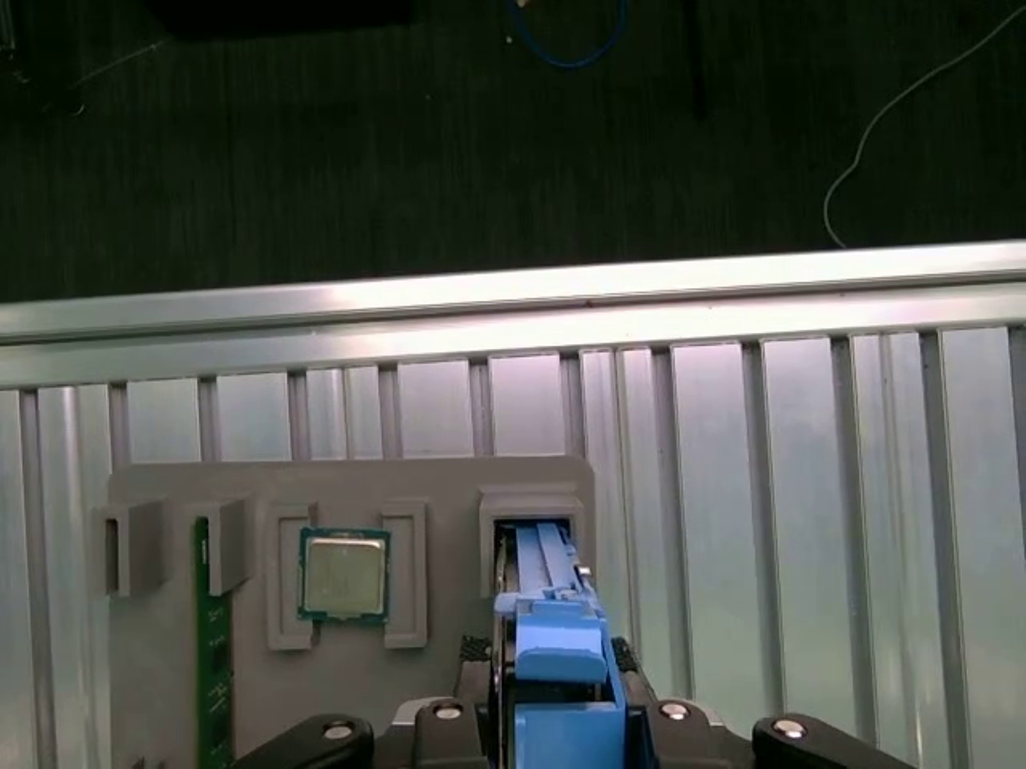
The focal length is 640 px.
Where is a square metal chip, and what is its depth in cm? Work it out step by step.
Pixel: (343, 561)
Opposite edges: (342, 621), (344, 530)
Size in pixels = √((344 - 342)² + (621 - 530)²) = 91 px
Real size ≈ 3.7 cm
Distance = focal length · real size / size in pixels = 640 · 3.7 / 91 = 26.0 cm
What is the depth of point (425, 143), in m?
1.089
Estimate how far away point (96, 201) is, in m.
1.091
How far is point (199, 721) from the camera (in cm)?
24.3
